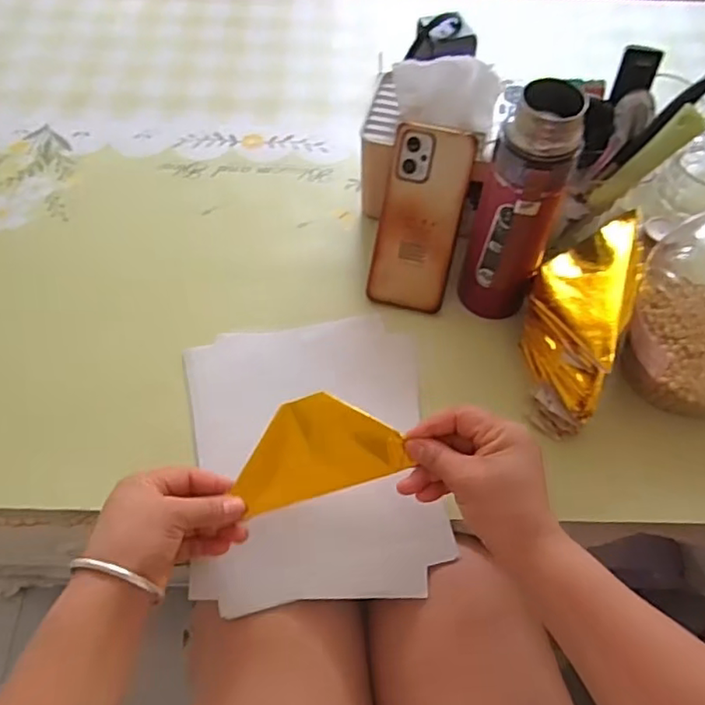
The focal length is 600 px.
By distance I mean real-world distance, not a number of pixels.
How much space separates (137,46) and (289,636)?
0.76 meters

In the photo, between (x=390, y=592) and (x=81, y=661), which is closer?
(x=81, y=661)

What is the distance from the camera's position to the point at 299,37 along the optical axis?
0.86 m

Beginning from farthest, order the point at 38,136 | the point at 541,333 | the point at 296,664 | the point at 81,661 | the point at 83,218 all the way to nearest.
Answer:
1. the point at 38,136
2. the point at 83,218
3. the point at 541,333
4. the point at 296,664
5. the point at 81,661

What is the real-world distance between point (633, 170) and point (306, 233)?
1.069 feet

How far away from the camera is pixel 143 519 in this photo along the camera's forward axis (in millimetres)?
396

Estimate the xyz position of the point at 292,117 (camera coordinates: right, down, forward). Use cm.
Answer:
(-7.2, -28.2, 75.7)

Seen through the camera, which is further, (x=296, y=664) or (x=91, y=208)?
(x=91, y=208)

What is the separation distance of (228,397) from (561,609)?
12.75 inches

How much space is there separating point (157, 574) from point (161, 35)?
2.374ft

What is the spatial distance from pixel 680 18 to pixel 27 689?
1.08m

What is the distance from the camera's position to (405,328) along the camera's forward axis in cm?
58.8

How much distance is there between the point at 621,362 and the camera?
1.818 feet

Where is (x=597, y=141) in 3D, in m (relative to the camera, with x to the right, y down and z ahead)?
(0.230, -0.195, 0.572)

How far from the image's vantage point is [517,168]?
457mm

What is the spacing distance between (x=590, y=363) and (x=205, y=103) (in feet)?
1.87

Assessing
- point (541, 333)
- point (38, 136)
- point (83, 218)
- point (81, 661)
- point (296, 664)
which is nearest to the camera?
point (81, 661)

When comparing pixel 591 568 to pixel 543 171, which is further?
pixel 543 171

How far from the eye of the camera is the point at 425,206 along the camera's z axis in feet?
1.88

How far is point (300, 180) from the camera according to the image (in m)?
0.70

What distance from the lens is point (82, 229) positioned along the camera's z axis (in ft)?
2.18

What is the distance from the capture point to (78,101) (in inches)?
30.53

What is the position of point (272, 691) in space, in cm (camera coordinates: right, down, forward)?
(-5.9, 25.2, 42.4)
